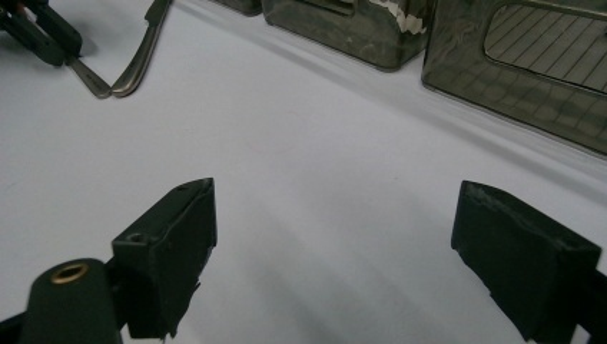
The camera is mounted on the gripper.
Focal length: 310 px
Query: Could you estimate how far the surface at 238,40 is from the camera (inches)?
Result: 10.9 inches
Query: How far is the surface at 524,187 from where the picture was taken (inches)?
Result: 5.8 inches
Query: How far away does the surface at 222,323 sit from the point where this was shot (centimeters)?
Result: 12.2 centimeters
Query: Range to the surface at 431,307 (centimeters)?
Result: 11.7 centimeters
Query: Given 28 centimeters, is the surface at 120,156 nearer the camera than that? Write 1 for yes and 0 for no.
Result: 1
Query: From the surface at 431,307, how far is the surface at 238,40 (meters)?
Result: 0.256 meters
